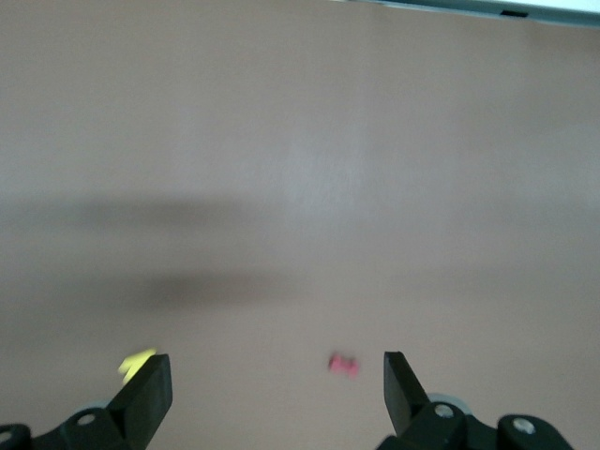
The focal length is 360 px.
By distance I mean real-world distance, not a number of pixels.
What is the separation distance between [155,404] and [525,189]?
17.74 inches

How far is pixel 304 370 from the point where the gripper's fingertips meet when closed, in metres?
0.26

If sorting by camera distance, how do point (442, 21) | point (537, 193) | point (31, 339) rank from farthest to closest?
point (537, 193) → point (442, 21) → point (31, 339)

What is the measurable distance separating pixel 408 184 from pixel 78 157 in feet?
1.13

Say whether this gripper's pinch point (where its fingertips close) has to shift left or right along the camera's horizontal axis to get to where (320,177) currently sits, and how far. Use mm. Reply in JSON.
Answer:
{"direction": "right", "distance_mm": 30}

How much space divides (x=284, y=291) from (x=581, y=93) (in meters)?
0.42

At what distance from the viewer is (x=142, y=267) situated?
1.215ft

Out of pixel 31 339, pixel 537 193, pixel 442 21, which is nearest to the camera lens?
pixel 31 339

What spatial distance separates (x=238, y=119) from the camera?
0.38 meters

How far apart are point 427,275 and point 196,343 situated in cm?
26.7

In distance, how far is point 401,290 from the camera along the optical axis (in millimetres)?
414

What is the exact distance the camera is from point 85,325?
366 mm

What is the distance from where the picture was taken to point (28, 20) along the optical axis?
34.0 cm

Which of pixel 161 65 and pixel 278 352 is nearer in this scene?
pixel 161 65

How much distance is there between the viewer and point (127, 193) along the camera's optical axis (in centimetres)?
36.3

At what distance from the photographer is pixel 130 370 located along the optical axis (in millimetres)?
371

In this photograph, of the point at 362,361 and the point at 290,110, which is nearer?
the point at 290,110

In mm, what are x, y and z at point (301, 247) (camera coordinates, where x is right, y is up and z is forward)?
(-1, -22, 394)

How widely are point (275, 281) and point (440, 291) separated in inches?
7.60

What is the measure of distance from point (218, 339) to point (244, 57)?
0.30 m

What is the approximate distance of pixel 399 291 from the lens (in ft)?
1.36

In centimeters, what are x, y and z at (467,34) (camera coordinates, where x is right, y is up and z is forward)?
(18.7, 21.7, 40.6)

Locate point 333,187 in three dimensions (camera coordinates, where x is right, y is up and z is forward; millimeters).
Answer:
(34, 43, 395)

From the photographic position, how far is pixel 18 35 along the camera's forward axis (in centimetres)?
34.0

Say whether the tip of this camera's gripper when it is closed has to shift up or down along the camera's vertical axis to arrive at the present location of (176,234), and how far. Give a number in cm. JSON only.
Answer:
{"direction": "up", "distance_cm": 5.1}

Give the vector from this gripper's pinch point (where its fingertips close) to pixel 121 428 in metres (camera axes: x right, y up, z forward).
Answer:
(-0.045, -0.002, -0.054)

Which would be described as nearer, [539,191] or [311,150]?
[311,150]
